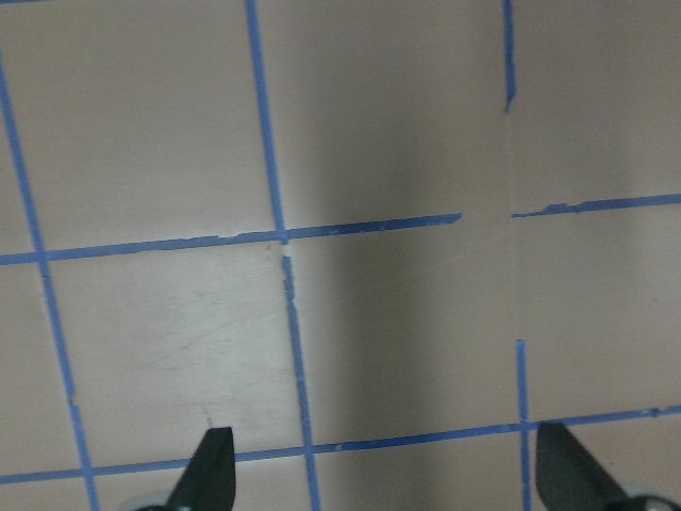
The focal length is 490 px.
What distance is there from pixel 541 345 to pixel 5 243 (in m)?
0.56

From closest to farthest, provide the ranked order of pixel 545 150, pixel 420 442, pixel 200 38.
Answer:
1. pixel 200 38
2. pixel 545 150
3. pixel 420 442

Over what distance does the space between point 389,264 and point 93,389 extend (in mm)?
337

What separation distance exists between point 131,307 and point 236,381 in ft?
0.44

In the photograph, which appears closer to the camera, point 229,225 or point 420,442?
point 229,225

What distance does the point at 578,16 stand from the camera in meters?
0.48

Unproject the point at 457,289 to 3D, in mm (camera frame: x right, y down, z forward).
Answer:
(120, 33, 520)

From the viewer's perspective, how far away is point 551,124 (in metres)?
0.50

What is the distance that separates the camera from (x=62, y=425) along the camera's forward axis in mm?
522

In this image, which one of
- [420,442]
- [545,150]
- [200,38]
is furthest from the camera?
[420,442]

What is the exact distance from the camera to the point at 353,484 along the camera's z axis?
0.55 metres

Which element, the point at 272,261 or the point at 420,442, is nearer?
the point at 272,261

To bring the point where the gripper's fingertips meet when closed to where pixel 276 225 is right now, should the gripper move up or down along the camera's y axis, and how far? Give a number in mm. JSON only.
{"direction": "up", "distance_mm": 90}

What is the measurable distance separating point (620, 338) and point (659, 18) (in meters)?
0.33

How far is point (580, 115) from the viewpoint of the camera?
0.50 m

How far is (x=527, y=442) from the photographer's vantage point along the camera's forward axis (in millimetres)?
555

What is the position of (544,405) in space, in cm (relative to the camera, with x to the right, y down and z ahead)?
(22.3, 16.4, 54.9)

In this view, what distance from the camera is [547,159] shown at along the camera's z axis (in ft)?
1.65

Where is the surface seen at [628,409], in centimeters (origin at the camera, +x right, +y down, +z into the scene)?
(32.1, 17.1, 55.5)

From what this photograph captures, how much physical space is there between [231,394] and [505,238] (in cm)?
33.3

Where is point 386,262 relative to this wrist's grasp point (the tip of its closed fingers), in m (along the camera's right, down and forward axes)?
(0.033, -0.052, 0.351)

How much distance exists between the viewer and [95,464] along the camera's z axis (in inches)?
20.94

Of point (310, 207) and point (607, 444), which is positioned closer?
point (310, 207)

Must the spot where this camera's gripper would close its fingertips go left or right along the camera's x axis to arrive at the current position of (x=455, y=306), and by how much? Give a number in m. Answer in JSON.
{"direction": "right", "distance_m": 0.107}

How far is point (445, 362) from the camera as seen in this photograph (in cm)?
53.3

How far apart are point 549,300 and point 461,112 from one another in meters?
0.22

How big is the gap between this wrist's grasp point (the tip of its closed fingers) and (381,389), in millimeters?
385
